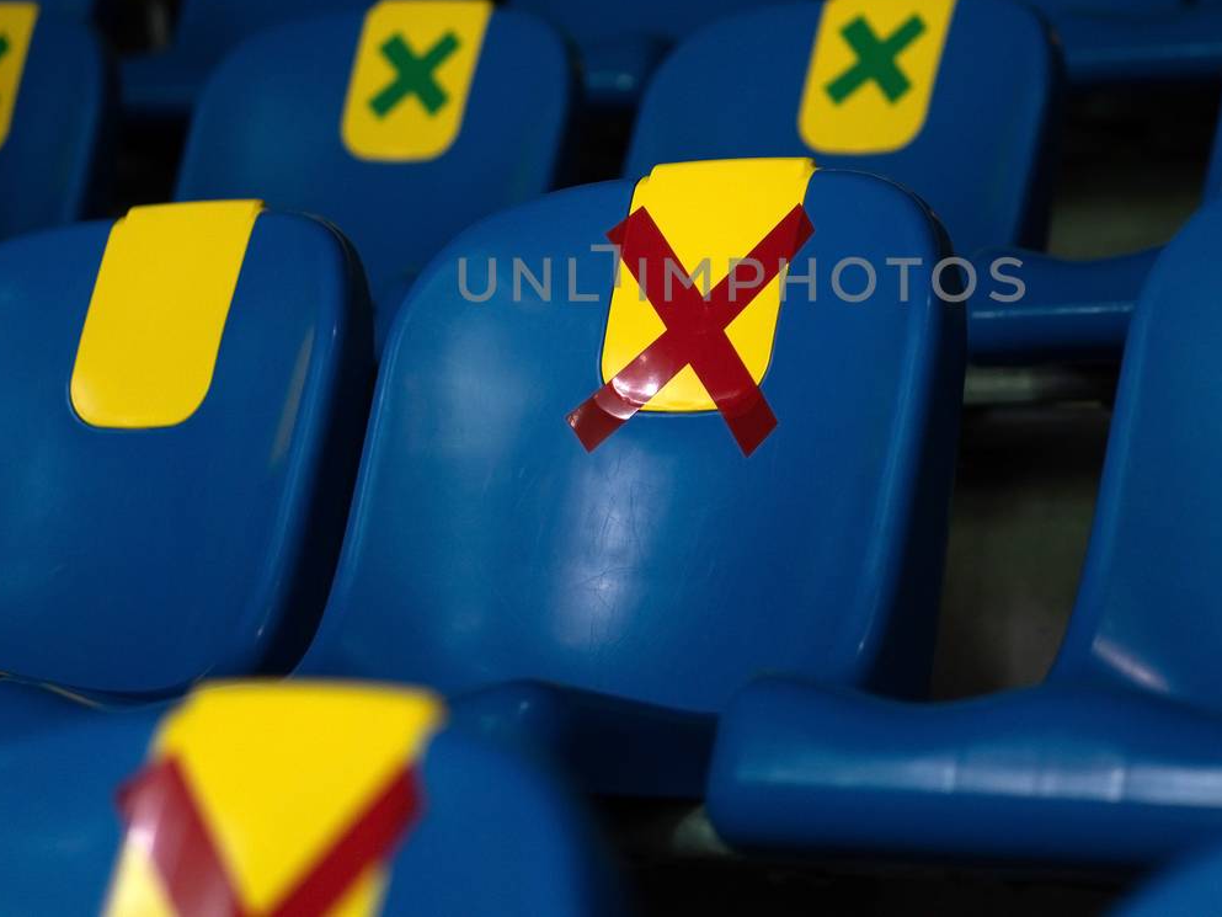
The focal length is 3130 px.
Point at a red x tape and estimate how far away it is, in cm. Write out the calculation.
Position in the image: (690, 332)
Endpoints: (592, 451), (801, 204)
Size in the image = √((801 - 592)² + (451 - 204)²) = 324 px
Real size ≈ 23.1 cm
Depth = focal length · real size / size in the image = 3130 · 23.1 / 324 = 223.2 cm
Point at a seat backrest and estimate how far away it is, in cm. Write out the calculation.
Position in the image: (678, 473)
Endpoints: (300, 667), (956, 319)
Size in the image = √((956 - 300)² + (667 - 319)²) = 743 px
Real size ≈ 52.2 cm
Depth = focal length · real size / size in the image = 3130 · 52.2 / 743 = 219.9 cm
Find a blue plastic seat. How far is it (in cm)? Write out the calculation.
Position in the image: (389, 123)
Endpoints: (185, 148), (570, 104)
Size in the image = √((570 - 185)² + (148 - 104)²) = 388 px
Real size ≈ 38.1 cm
Depth = focal length · real size / size in the image = 3130 · 38.1 / 388 = 307.4 cm
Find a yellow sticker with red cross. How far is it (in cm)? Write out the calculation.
Position in the image: (273, 799)
Endpoints: (116, 862), (447, 716)
Size in the image = √((447 - 116)² + (862 - 716)²) = 362 px
Real size ≈ 17.3 cm
Depth = focal length · real size / size in the image = 3130 · 17.3 / 362 = 149.6 cm
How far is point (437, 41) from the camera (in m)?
3.091
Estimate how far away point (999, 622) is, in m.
2.639
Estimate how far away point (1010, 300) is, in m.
2.503
